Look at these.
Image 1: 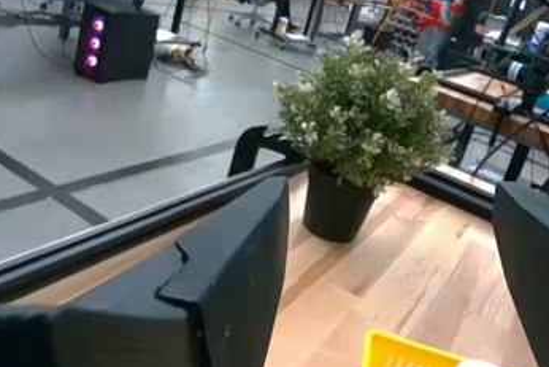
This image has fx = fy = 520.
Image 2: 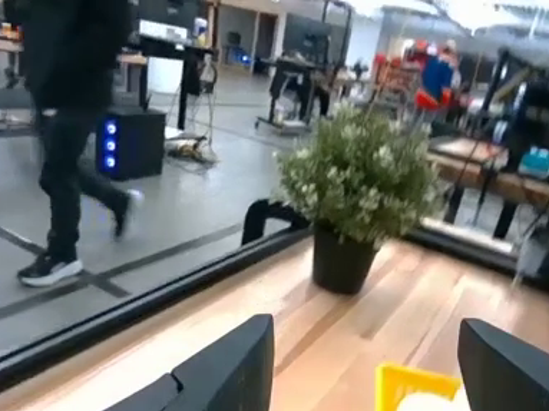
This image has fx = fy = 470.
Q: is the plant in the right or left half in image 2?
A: right
